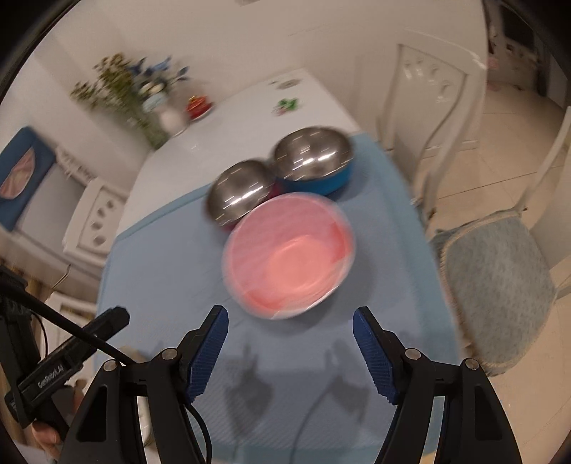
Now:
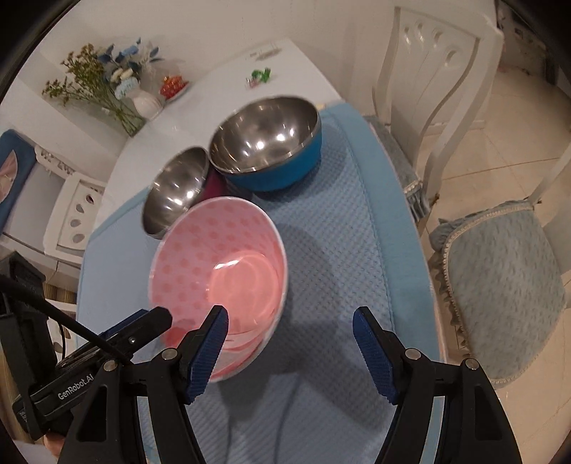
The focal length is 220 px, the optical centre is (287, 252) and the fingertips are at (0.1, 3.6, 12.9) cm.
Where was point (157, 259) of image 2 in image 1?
[232, 242]
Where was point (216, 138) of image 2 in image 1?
[274, 152]
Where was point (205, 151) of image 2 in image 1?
[261, 162]
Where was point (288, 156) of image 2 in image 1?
[328, 173]
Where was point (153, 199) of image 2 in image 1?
[217, 195]
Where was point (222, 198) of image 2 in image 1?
[291, 195]
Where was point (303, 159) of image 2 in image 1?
[339, 176]
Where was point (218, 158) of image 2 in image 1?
[278, 167]
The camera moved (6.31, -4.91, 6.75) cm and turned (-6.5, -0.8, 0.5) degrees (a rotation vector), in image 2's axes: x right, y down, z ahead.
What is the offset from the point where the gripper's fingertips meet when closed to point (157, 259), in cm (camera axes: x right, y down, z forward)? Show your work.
Same point in image 1: (232, 242)
Lens distortion: too large to triangulate
Estimated depth ≈ 17.9 cm
Right of the camera ≈ -12.1 cm
Down from the camera ≈ 0.7 cm
From the fingertips = (right, down, depth) − fingertips = (-12.1, 0.7, 17.9) − (0.1, 3.6, 12.9) = (-12.2, -2.9, 5.0) cm
Is that point where the fingertips would close? no
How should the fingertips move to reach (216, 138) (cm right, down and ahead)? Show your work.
Same point in image 1: (274, 152)
Lens distortion: too large to triangulate
Estimated depth ≈ 21.0 cm
Right of the camera ≈ -7.8 cm
Down from the camera ≈ -12.5 cm
From the fingertips = (right, down, depth) − fingertips = (-7.8, -12.5, 21.0) − (0.1, 3.6, 12.9) = (-7.9, -16.1, 8.1) cm
Is that point where the fingertips would close? no
